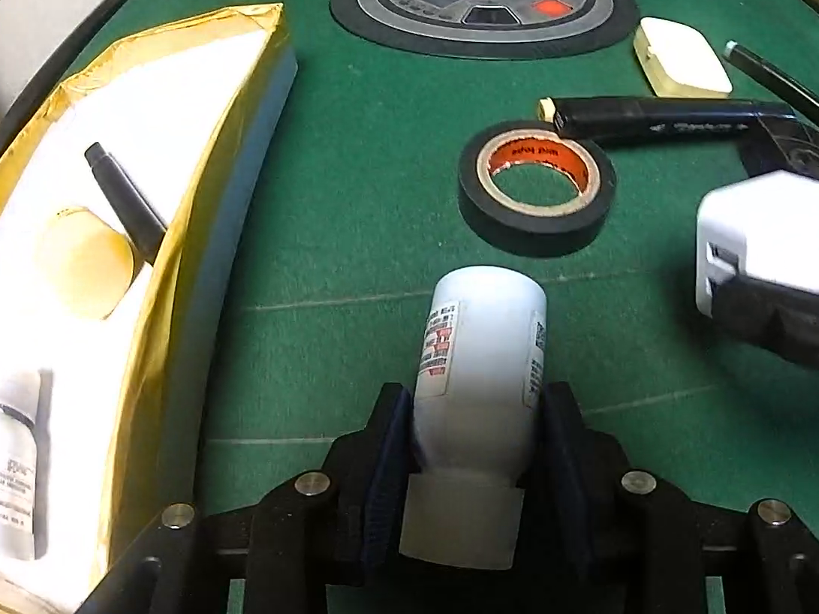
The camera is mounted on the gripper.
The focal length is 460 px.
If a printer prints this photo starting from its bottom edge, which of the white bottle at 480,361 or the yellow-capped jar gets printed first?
The white bottle.
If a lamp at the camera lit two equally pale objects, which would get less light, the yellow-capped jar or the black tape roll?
The black tape roll.
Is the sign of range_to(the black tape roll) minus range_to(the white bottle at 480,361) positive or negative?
Positive.
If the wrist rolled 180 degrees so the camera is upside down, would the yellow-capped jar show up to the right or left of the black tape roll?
Right.
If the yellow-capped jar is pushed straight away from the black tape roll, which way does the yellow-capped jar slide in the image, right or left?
Left.
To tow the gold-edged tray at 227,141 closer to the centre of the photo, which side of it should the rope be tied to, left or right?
Right.
